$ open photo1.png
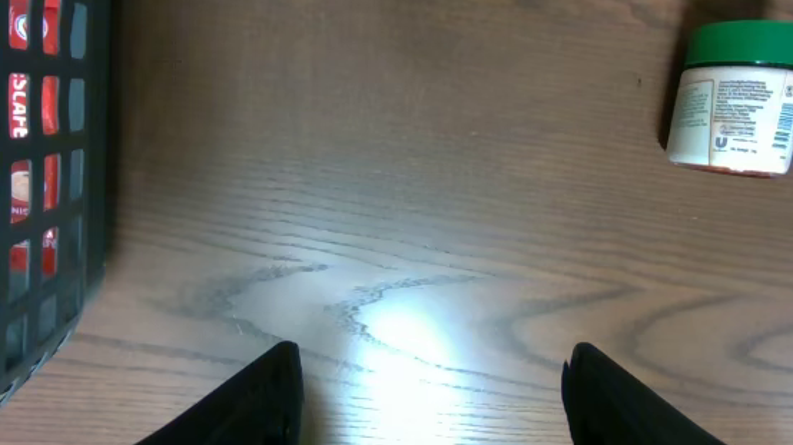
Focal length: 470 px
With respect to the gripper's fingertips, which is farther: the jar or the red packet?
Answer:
the jar
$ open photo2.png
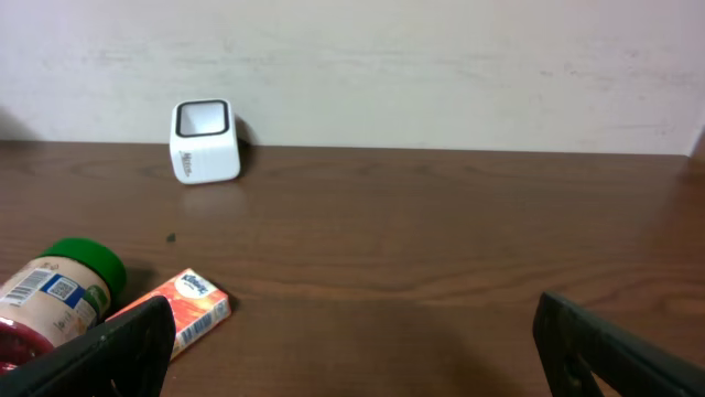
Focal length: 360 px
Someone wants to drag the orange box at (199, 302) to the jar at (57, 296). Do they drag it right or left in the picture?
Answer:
left
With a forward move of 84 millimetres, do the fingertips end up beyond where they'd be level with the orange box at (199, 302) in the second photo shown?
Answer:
no
